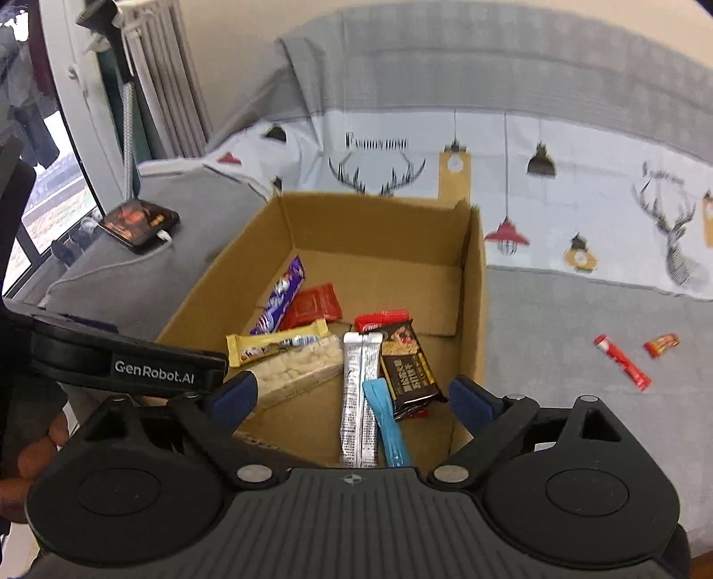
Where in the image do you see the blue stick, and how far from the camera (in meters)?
(386, 423), 0.289 meters

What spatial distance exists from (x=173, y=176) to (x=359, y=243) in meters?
0.331

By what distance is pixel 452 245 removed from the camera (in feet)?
1.435

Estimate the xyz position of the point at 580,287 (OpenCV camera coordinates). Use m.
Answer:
(0.351, -0.018, 0.431)

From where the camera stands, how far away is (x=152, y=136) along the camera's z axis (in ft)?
2.309

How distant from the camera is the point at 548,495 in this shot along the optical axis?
4.5cm

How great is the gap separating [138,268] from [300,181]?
39.2 cm

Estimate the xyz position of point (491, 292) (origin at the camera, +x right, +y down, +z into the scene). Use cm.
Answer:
(19.9, -1.1, 45.7)

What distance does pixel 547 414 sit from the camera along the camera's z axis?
81mm

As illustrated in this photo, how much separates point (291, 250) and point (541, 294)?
39.1 cm

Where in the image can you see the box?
(474, 276)

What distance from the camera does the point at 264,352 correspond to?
361 millimetres

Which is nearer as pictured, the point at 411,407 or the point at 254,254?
the point at 411,407

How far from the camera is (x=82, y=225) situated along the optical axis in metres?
1.847

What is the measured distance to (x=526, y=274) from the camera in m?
0.471

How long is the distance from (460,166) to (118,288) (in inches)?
22.76

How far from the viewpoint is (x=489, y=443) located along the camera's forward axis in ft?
0.221

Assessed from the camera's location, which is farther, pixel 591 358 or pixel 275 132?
pixel 275 132

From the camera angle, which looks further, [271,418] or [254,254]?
[254,254]
